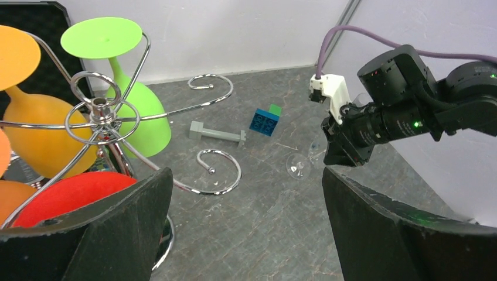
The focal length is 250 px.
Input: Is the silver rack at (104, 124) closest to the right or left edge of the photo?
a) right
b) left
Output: b
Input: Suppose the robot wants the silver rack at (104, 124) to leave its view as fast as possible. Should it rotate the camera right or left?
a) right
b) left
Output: a
